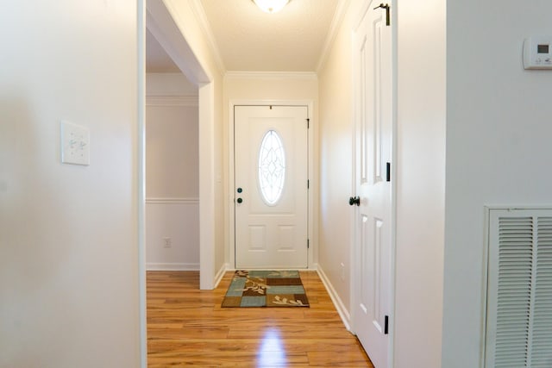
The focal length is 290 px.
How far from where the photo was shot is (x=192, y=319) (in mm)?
2422

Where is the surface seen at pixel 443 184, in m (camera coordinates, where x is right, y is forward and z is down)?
(0.59, 1.02, 0.00)

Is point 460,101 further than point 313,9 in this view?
No

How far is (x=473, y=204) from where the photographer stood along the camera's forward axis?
3.35ft

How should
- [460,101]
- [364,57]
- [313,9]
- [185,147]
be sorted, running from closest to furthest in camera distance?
1. [460,101]
2. [364,57]
3. [313,9]
4. [185,147]

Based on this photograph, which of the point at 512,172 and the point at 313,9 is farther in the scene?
the point at 313,9

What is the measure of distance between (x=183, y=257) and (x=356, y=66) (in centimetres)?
308

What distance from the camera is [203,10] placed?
2438 mm

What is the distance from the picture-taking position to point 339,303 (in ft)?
8.43

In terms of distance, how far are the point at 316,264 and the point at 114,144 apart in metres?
3.23

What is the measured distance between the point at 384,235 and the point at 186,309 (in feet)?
6.30

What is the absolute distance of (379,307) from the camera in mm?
1669

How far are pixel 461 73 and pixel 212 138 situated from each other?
253 centimetres

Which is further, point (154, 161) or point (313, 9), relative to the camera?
point (154, 161)

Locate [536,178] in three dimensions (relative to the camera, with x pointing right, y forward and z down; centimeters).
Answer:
(92, 103, -2)

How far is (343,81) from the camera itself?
2.48 m

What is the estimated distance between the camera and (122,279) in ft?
4.01

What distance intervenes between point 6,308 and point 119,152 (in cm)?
67

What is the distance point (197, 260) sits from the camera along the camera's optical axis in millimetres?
3838

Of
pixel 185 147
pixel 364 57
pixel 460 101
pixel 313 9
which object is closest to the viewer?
pixel 460 101

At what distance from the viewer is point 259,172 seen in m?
3.87

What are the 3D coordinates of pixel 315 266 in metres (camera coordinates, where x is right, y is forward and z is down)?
(0.52, 3.89, 1.11)

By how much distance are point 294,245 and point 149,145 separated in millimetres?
2310
